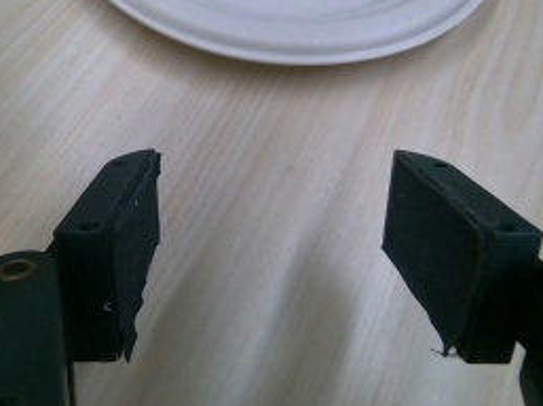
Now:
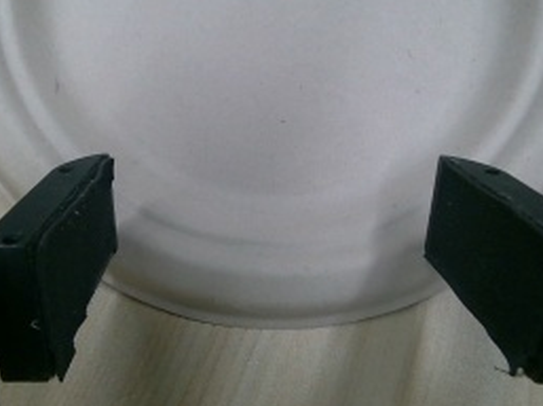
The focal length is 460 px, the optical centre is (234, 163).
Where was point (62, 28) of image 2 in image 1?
out of view
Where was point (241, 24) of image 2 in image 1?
out of view
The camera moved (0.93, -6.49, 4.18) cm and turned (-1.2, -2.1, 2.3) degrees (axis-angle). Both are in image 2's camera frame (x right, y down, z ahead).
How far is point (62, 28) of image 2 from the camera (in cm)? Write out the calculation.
In image 1: out of view, so can't triangulate
Depth by eye ≈ 12.0 cm
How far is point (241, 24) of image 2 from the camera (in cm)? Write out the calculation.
In image 1: out of view, so can't triangulate
Depth by eye ≈ 12.0 cm
